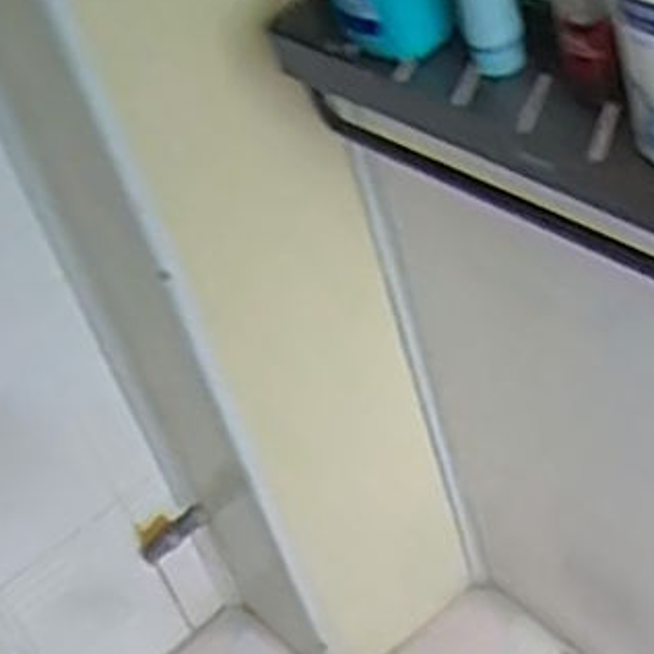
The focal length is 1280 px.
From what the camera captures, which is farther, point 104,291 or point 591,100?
point 104,291

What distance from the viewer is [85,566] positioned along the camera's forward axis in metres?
1.539

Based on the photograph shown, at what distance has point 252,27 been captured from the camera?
1119 mm

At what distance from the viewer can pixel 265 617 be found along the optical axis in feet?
5.355

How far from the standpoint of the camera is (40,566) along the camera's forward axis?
1506 mm

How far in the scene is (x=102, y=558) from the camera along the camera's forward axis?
1544mm

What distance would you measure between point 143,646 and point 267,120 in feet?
2.415

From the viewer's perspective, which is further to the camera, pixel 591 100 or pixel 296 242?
pixel 296 242

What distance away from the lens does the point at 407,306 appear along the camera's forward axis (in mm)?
1460

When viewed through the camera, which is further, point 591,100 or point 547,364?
point 547,364

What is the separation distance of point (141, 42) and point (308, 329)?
1.585 ft

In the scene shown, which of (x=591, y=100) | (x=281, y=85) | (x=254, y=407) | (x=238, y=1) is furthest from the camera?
(x=254, y=407)

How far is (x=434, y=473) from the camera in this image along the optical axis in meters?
1.571

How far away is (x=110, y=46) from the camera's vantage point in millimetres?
1038

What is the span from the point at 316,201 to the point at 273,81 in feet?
0.575

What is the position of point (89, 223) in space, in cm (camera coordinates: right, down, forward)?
(-27.2, -11.9, 148.5)

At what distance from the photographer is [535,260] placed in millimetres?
1437

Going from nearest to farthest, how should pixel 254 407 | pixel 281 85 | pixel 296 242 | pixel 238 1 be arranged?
pixel 238 1
pixel 281 85
pixel 296 242
pixel 254 407

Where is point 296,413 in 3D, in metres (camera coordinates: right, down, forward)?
(-0.036, 0.103, 1.531)

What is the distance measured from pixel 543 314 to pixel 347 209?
0.934ft

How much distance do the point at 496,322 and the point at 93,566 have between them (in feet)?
1.832

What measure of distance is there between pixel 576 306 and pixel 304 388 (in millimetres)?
333

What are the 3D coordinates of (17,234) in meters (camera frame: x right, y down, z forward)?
(-0.324, -0.098, 1.361)
